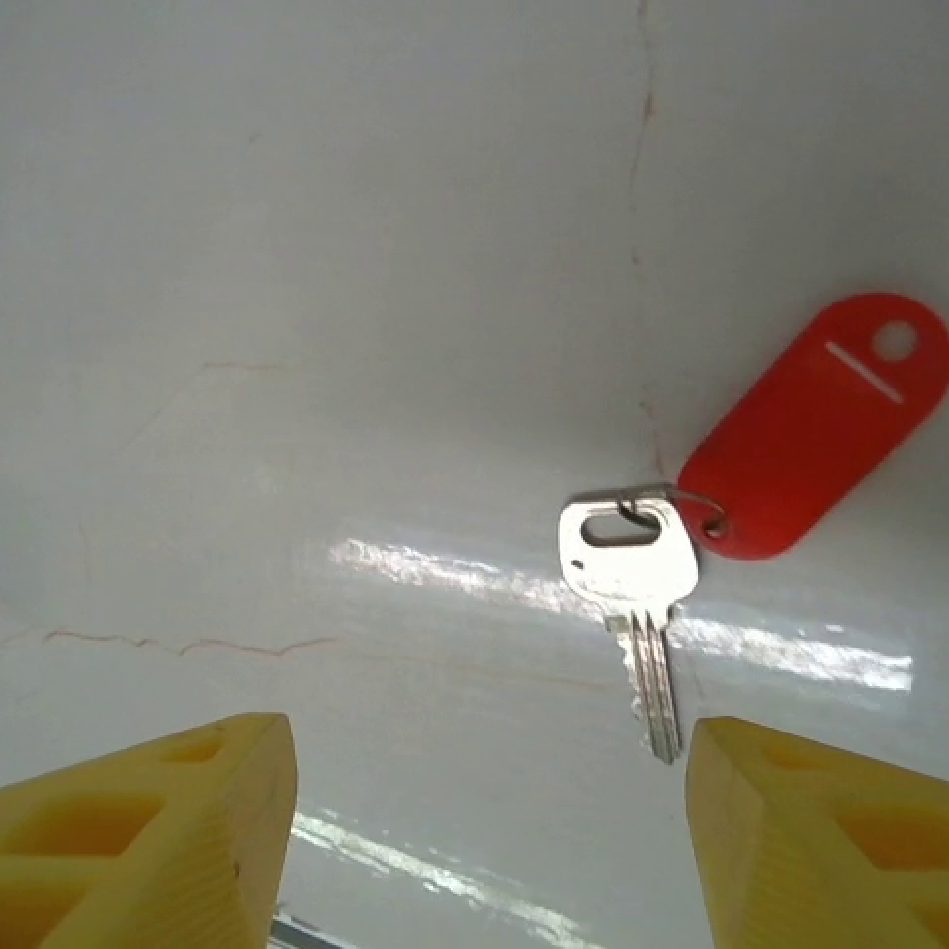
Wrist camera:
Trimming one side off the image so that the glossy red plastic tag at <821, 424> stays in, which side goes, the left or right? left
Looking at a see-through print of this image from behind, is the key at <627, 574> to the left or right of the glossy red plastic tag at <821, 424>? right
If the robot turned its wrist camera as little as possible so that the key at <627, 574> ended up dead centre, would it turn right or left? right
